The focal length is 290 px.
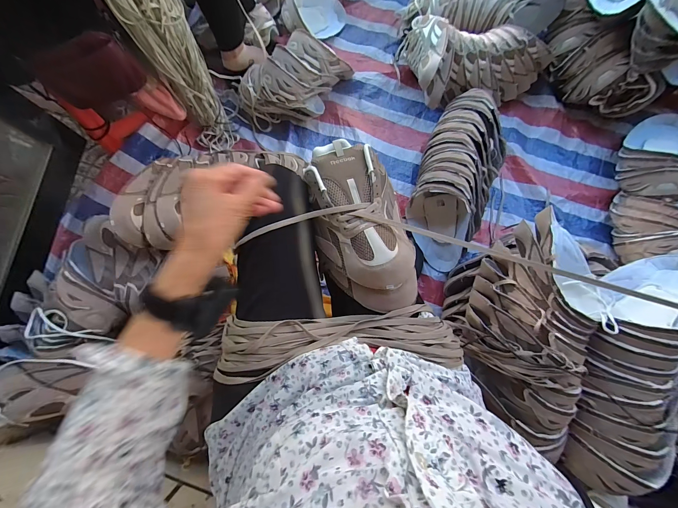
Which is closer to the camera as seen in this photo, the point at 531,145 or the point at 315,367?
the point at 315,367

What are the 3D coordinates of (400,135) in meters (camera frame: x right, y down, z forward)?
(0.213, -0.410, 0.986)

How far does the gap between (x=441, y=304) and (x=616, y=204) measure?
65.3 centimetres

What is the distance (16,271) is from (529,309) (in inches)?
46.39

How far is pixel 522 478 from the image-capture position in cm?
23.1

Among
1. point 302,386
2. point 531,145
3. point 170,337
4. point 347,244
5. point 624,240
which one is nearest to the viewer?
point 170,337

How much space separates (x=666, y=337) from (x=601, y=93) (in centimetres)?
79.7

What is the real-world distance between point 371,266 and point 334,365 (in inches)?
5.22

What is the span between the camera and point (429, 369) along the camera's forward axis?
37.4 centimetres

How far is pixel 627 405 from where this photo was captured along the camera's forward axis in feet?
1.833

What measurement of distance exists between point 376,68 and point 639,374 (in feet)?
3.680

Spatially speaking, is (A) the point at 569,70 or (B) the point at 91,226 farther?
(A) the point at 569,70

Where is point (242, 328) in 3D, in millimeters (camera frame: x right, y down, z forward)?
(-132, 102, 390)

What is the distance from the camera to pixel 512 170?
95.4 centimetres

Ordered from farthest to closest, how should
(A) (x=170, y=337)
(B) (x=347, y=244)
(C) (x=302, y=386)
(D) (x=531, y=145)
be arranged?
(D) (x=531, y=145) → (B) (x=347, y=244) → (C) (x=302, y=386) → (A) (x=170, y=337)

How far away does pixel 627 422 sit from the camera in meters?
0.556

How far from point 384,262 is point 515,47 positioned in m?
0.985

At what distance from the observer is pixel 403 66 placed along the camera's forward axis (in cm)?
97.9

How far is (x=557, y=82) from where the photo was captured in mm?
1009

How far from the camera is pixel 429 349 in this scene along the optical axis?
393mm

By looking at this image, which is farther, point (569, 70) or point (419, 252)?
point (569, 70)

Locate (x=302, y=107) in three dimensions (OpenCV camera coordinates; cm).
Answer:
(-11.7, -47.2, 92.0)

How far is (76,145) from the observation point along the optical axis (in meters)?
0.838
